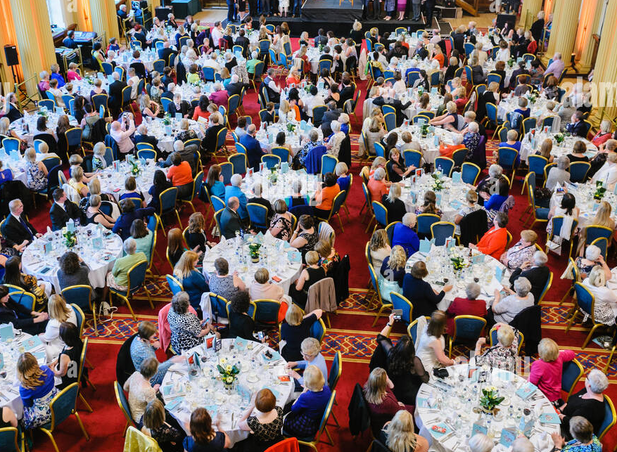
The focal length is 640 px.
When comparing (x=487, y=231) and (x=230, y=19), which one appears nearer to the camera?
(x=487, y=231)

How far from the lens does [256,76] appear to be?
1878 centimetres

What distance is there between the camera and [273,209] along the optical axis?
9.95 metres

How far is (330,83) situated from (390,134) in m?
3.49

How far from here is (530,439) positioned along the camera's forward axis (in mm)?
6003

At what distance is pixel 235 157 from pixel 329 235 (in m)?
3.69

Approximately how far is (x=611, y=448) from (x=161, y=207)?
7.33m

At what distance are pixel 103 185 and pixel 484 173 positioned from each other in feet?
24.5

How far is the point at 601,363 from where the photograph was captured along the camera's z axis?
8.45 m

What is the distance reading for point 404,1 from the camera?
23.8 meters

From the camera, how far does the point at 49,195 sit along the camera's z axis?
451 inches

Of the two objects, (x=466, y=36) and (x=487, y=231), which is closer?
(x=487, y=231)

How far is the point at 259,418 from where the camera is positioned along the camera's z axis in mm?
6019

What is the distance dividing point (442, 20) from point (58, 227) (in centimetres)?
2083

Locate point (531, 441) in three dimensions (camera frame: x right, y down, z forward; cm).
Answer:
(205, 198, 599)

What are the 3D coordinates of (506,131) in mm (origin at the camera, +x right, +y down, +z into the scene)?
(4121, -1971, 13487)

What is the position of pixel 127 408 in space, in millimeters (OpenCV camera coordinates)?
(-1792, 1804, 6276)

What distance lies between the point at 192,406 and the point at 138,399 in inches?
21.0

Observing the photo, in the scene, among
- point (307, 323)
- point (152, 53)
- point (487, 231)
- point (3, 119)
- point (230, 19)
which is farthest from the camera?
point (230, 19)

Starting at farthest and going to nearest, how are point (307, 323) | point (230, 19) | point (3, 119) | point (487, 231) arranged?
point (230, 19), point (3, 119), point (487, 231), point (307, 323)

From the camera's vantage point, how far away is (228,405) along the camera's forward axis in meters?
6.30

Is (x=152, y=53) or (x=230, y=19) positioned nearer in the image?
(x=152, y=53)

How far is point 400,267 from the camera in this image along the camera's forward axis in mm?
8244
